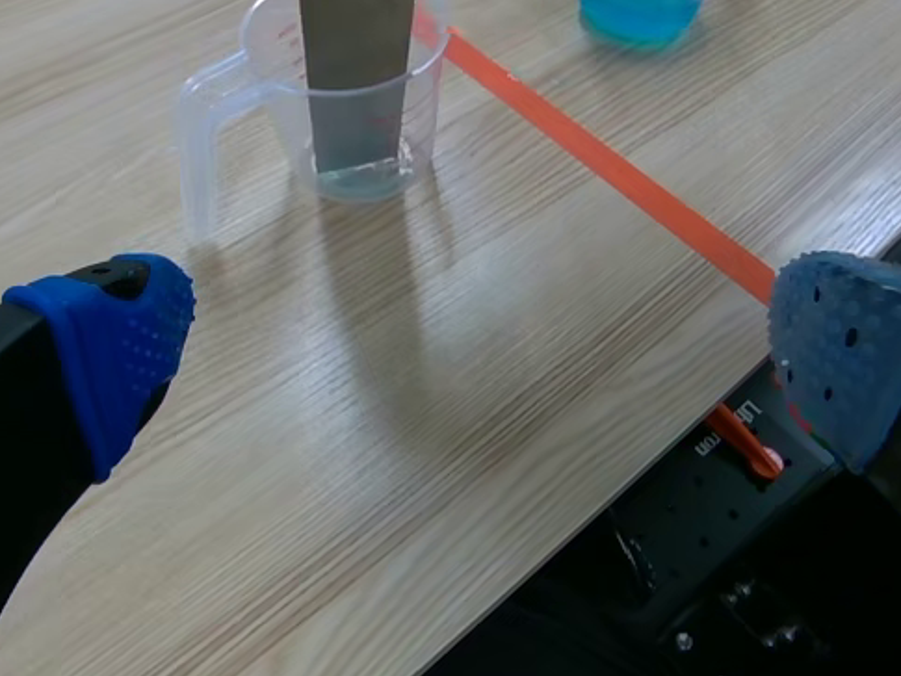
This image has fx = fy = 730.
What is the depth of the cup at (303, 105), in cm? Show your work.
Real size ≈ 11.5 cm
Edges: (177, 114), (436, 96)
Apparent size = √((436 − 177)² + (114 − 96)²) = 260 px
Distance = focal length × real size ÷ apparent size = 730 × 11.5 ÷ 260 = 32.3 cm
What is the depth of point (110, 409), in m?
0.095
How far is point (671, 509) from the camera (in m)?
0.492
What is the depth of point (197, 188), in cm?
33.7
